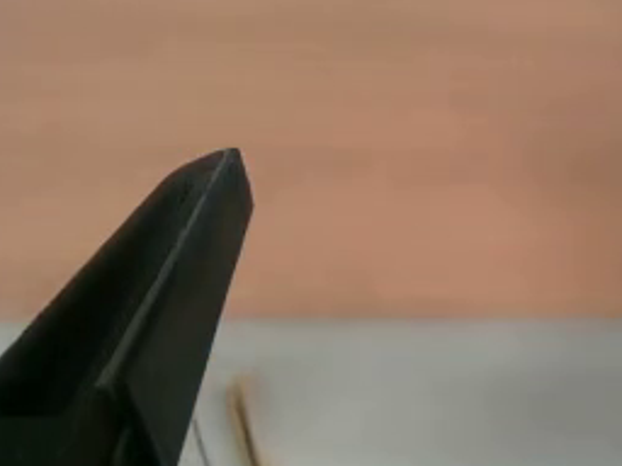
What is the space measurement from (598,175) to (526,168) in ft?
0.155

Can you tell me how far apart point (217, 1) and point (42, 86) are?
0.490 ft

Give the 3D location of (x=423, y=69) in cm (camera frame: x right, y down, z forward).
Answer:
(8.1, -11.9, 56.7)

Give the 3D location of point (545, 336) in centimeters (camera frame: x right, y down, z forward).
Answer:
(13.0, 5.8, 42.8)

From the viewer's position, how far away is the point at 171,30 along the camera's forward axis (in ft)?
1.995

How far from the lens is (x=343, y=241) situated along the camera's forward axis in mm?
452

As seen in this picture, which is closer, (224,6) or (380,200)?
(380,200)

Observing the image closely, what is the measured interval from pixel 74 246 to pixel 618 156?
1.081ft

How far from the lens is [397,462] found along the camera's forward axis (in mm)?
572

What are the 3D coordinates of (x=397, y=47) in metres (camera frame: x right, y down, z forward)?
(0.064, -0.138, 0.585)

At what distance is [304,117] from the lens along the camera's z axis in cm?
53.0

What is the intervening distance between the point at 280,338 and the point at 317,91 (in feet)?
0.631

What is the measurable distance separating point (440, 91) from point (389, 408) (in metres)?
0.219

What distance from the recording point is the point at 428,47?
1.917 ft

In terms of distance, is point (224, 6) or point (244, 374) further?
point (224, 6)

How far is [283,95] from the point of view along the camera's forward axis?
0.547 metres

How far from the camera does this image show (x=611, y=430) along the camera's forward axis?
536mm

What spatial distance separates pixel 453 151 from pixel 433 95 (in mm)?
60

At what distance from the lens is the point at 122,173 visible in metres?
0.498

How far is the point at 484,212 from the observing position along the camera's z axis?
1.515 ft
